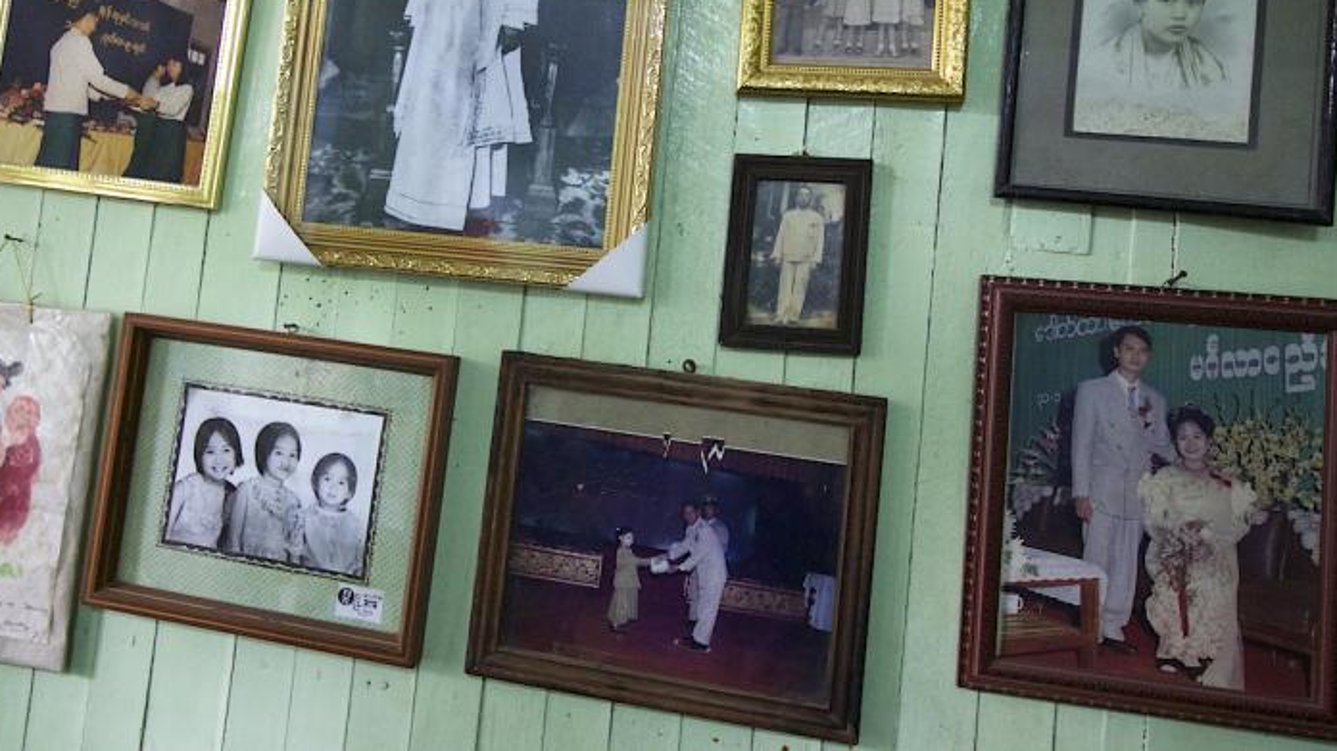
Give me the depth of the photo of three girls at column 271, row 490. Reply in plain English.
=> About 1.34 meters from the camera.
Give me the depth of the small gold framed photo at column 110, row 83. Reply in plain English.
=> About 1.39 meters from the camera.
Give me the depth of the black and white portrait of woman at column 1168, row 25. Reply in plain English.
=> About 1.24 meters from the camera.
Give me the depth of the wedding photograph at column 1163, row 498. Reply in plain English.
=> About 1.21 meters from the camera.
Give me the depth of the surface at column 1069, row 352. Reply in plain English.
=> About 1.24 meters from the camera.
